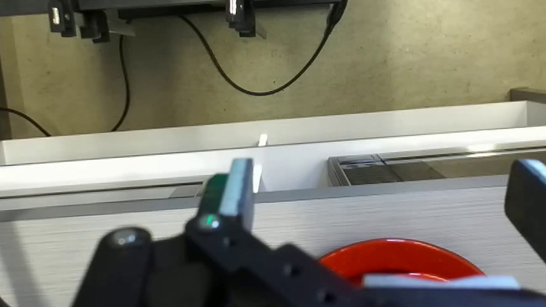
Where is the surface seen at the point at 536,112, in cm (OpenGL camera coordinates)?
(63.4, 9.8, -109.9)

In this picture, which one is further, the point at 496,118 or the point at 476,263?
the point at 496,118

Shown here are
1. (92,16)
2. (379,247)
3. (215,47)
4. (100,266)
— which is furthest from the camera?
(215,47)

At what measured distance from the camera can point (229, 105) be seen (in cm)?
137.9

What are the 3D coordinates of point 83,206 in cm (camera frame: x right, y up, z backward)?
(-19.7, -5.4, -49.7)

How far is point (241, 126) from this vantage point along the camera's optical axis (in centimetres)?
125.7

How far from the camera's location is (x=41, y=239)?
1.567 ft

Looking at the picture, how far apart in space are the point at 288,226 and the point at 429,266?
13.9 centimetres

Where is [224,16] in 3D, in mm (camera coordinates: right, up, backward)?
(-141, 395, -1329)

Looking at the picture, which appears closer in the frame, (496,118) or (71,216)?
(71,216)

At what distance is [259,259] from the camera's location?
10.0 centimetres

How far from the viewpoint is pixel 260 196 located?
482 millimetres

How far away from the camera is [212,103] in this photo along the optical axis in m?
1.380

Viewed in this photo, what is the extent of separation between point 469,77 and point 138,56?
0.964 meters

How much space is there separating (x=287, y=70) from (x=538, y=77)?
0.725 m

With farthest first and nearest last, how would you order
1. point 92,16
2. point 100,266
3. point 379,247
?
point 92,16 > point 379,247 > point 100,266

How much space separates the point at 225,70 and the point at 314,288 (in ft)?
4.279

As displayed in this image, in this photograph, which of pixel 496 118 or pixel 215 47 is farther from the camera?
pixel 215 47

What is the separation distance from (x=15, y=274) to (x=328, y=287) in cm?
48.9

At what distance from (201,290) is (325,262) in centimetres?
33.5

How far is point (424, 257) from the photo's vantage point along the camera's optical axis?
44.0 cm

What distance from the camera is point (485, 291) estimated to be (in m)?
0.099

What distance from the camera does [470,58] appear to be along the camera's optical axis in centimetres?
131.3
